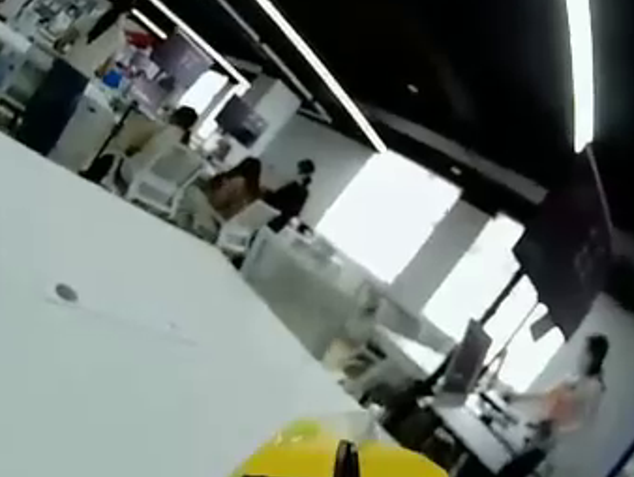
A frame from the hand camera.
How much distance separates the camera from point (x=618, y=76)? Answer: Depth: 1.85 m.
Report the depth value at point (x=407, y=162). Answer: Looks like 5.86 m.
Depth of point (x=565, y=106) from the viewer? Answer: 2.62 m.
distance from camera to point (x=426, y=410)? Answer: 0.89 m or so.
